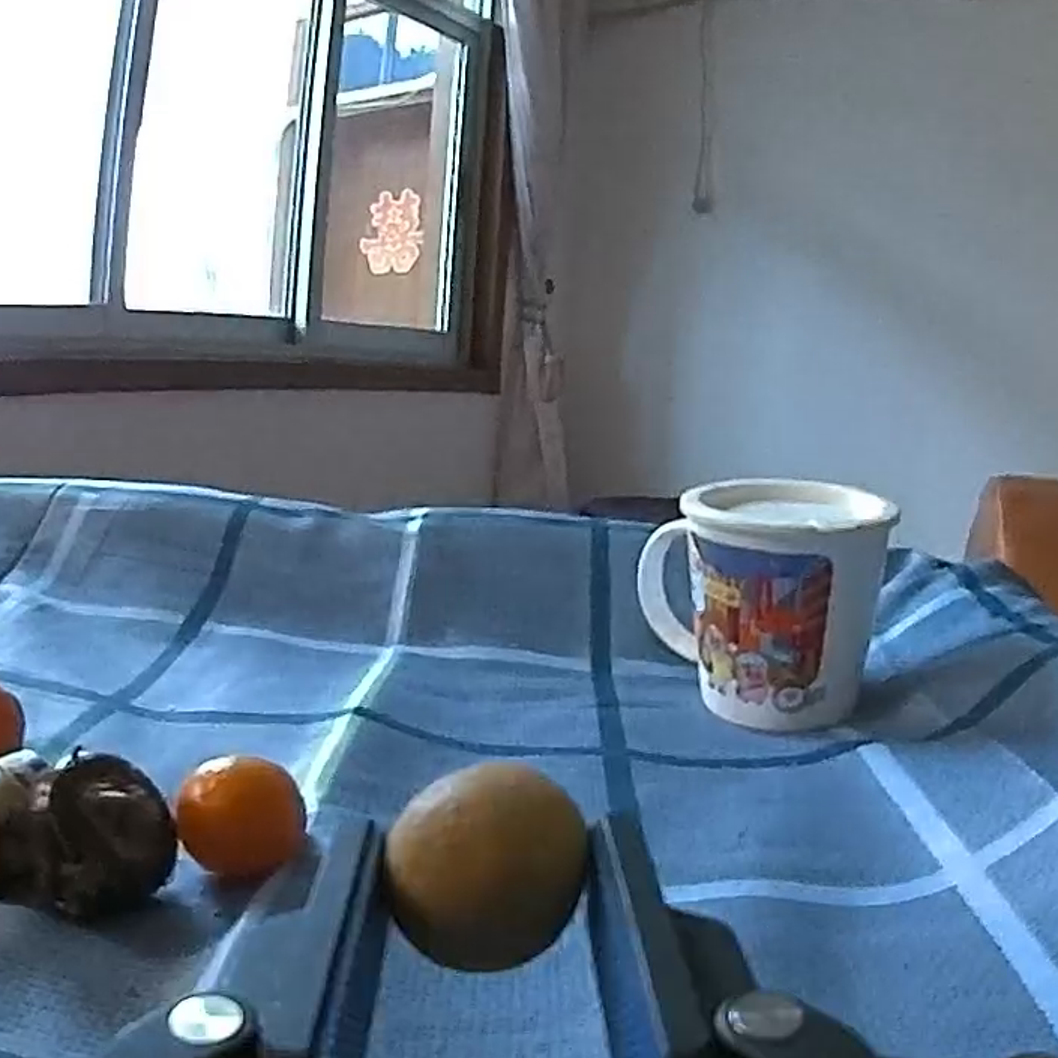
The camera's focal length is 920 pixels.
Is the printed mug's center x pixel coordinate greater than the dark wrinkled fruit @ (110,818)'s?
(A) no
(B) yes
B
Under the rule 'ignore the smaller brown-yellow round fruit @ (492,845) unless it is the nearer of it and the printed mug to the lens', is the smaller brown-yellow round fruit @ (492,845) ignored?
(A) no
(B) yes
A
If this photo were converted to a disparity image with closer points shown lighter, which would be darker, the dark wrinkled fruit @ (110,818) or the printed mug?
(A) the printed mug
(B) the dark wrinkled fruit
A
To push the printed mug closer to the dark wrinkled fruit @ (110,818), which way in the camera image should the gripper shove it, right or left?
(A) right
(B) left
B
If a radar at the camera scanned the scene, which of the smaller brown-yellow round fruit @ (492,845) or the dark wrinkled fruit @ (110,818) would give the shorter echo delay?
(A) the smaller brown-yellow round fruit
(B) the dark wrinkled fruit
A
